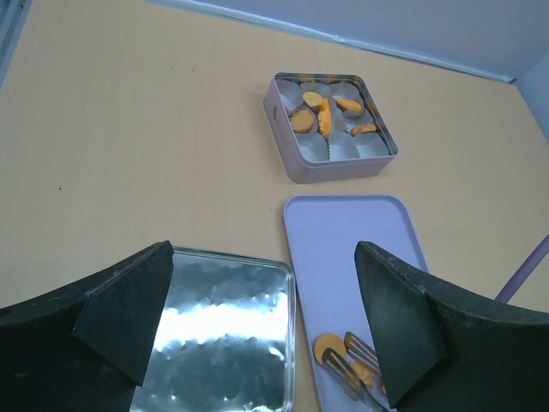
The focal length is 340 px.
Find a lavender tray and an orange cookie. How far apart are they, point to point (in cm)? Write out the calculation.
Lavender tray: pixel (327, 225), depth ~ 50.3 cm
Orange cookie: pixel (302, 120), depth ~ 54.9 cm
Gap in the image plane ~ 17.2 cm
Depth gap = 54.9 - 50.3 = 4.6 cm
Total distance = sqrt(gap in the image plane**2 + depth gap**2) = sqrt(17.2**2 + 4.6**2) = 17.8 cm
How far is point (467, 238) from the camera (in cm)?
57.7
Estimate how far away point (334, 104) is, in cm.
58.0
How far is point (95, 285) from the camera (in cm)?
9.4
